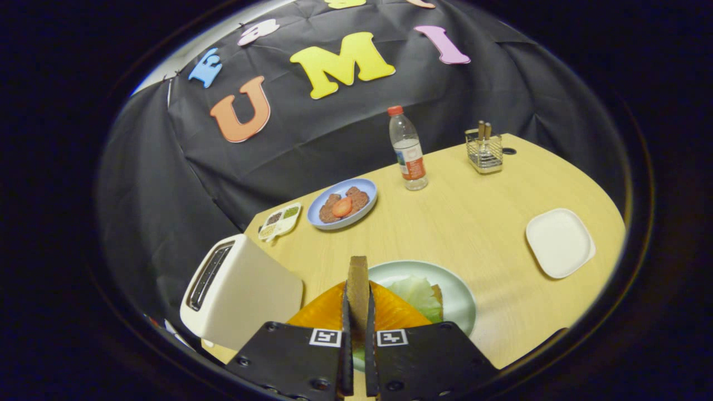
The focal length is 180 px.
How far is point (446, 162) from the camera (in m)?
0.53
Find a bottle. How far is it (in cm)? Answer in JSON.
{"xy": [402, 131], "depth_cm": 36.0}
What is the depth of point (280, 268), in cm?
24.5
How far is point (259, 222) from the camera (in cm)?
67.0
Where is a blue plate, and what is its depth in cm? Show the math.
Pixel: (365, 184)
Opposite edges: (309, 221), (376, 187)
Span in pixels = sqrt((376 - 309)^2 + (221 - 187)^2) = 75 px
Physical span: about 21.4 cm
Distance from the camera = focal length * physical span / span in pixels = 180 * 21.4 / 75 = 51.4 cm
